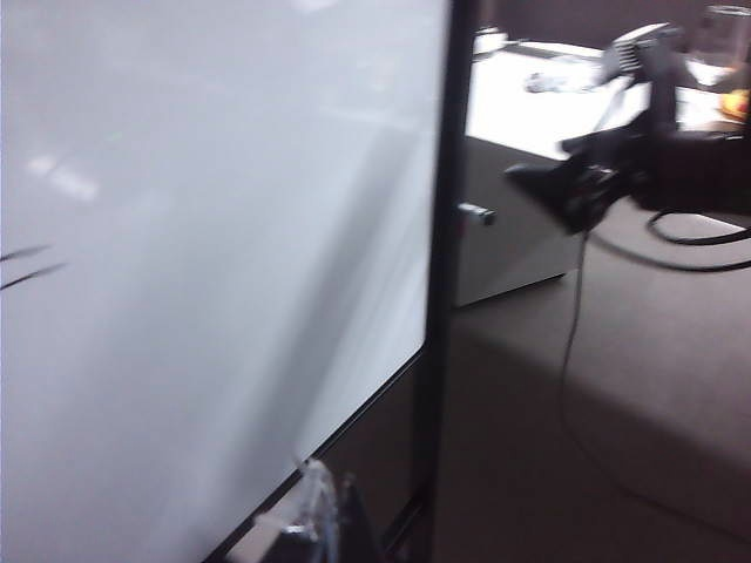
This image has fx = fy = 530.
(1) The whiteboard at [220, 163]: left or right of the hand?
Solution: Left.
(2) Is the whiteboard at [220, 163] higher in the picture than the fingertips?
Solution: Yes.
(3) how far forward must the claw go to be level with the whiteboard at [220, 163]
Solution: 0.252 meters.
